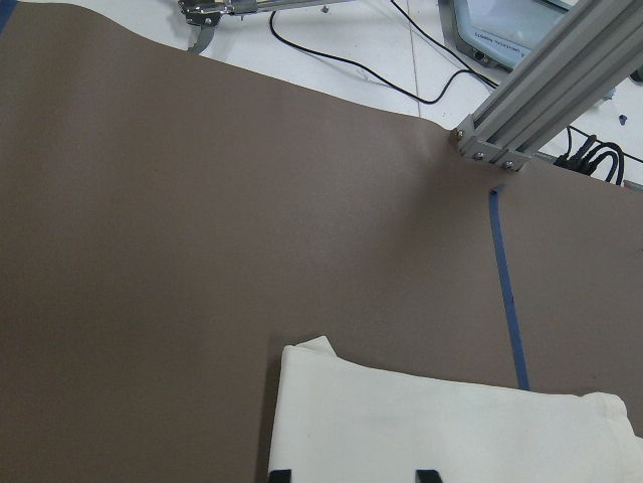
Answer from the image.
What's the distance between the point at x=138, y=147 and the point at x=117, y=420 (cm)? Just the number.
17

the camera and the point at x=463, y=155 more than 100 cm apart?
nope

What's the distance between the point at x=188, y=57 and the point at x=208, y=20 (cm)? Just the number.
18

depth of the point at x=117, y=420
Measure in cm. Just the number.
24

